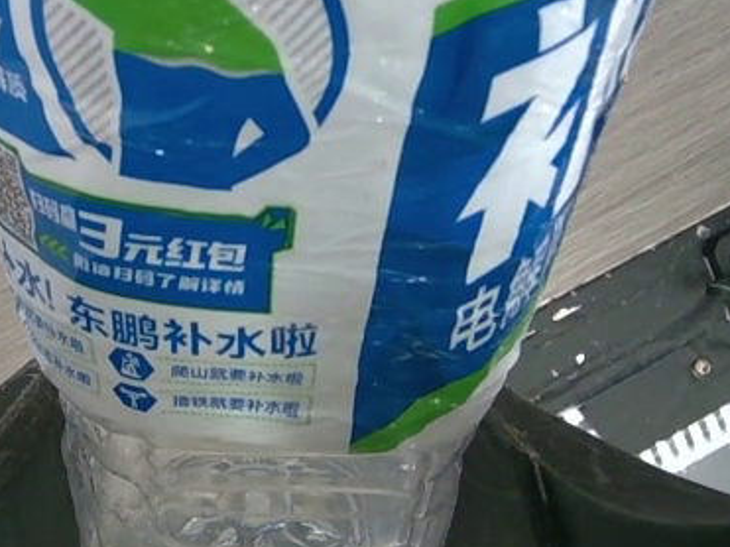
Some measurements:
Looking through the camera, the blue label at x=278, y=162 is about 6.1 centimetres away.
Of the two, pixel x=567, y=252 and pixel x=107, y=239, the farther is pixel x=567, y=252.
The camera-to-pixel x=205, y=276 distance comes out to 6.8 centimetres.
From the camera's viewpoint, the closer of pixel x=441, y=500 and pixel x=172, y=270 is pixel x=172, y=270.
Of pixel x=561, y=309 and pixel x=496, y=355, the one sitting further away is pixel x=561, y=309.
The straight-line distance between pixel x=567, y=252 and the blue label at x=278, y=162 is 40.5 centimetres.
